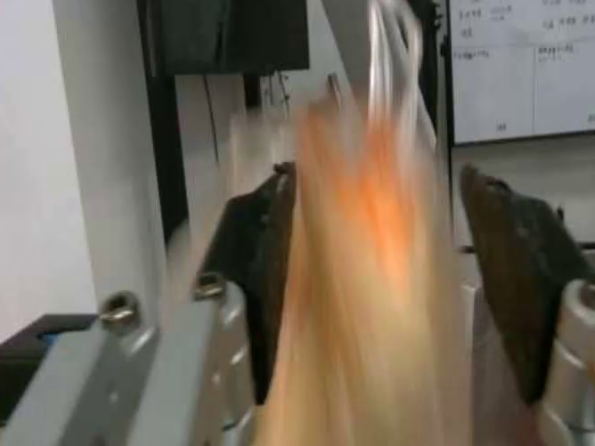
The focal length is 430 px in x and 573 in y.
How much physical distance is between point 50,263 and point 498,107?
2353 mm

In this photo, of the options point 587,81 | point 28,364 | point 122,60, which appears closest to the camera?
point 28,364

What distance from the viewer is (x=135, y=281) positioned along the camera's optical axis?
0.929 meters

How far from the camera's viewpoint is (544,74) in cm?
234.3

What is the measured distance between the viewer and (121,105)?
0.877 metres

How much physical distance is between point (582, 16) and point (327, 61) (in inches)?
59.66

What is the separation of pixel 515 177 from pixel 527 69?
20.67 inches

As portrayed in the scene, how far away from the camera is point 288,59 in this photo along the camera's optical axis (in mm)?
1347

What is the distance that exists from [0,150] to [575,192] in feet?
9.477

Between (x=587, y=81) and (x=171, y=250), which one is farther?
(x=587, y=81)

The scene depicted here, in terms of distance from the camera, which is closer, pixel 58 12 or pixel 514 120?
pixel 58 12

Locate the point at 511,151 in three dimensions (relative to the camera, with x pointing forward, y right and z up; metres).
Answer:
(2.603, 1.369, 0.340)

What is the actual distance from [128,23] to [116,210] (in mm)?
282

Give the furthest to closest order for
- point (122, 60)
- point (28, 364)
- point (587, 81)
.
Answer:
1. point (587, 81)
2. point (122, 60)
3. point (28, 364)

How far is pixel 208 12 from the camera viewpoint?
36.55 inches

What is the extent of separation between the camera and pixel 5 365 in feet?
2.384

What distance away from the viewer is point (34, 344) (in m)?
0.758

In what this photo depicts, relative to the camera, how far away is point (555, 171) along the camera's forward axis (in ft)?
8.405

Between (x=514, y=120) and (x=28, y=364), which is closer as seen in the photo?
(x=28, y=364)

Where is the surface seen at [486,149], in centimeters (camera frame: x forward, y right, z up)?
(263.6, 121.6, 35.5)

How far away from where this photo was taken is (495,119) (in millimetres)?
2436

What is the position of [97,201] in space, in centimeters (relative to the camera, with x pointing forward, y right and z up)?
(83.4, -36.3, 3.1)

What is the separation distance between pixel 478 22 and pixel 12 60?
232.8 cm
